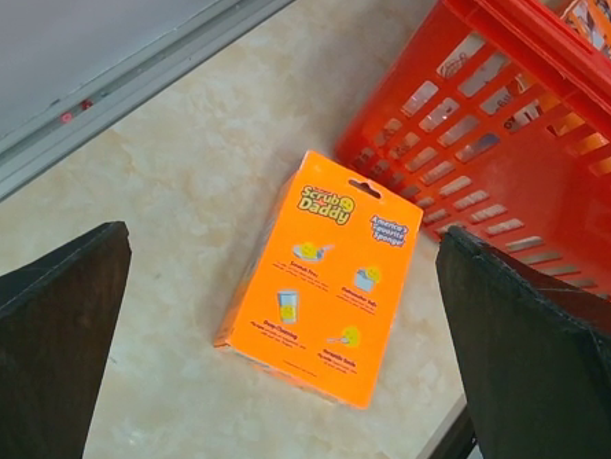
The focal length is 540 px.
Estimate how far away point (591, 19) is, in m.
0.325
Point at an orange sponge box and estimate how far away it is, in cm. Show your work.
Location: (313, 307)
Endpoints: (288, 379), (376, 185)
Apparent span = sqrt((376 - 288)^2 + (379 - 185)^2) = 213 px
Real span: about 15.2 cm
Depth = focal length * real span / apparent span = 540 * 15.2 / 213 = 38.5 cm
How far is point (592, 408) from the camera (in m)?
0.071
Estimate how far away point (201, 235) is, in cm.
39.2
